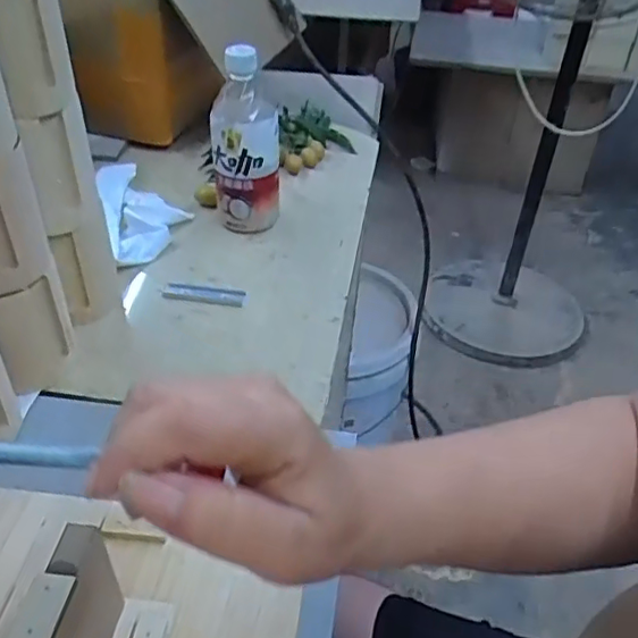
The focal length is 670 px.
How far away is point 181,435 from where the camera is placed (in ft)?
0.637

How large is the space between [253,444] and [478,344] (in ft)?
4.707

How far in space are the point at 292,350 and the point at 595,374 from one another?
123.3 centimetres

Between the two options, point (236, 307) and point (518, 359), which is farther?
point (518, 359)

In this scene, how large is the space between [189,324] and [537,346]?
120.9 centimetres

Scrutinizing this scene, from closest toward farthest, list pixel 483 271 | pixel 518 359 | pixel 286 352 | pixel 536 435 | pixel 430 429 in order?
pixel 536 435
pixel 286 352
pixel 430 429
pixel 518 359
pixel 483 271

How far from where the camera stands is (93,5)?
74.6cm

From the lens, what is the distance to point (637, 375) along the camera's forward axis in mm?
1642

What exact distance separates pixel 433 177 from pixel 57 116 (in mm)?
1776

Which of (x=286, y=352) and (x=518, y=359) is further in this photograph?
(x=518, y=359)

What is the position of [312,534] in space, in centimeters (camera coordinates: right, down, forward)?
(-0.2, 6.9, 21.3)

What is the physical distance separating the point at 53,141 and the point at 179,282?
0.614ft

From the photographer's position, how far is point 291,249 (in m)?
0.699

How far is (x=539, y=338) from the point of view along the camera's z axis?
65.23 inches

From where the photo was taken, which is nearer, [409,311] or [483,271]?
[409,311]

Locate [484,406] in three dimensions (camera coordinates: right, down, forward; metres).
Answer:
(0.366, 0.195, 1.479)

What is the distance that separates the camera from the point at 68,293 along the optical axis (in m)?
0.560

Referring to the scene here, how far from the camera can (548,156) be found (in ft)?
5.197

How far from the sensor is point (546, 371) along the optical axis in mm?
1583

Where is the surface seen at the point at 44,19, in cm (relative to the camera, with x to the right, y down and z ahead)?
(-19.0, -20.7, 46.2)

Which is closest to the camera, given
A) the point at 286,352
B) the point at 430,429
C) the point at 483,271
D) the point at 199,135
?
the point at 286,352

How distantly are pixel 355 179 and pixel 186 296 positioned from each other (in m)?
0.280

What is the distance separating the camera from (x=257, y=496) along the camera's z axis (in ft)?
0.674
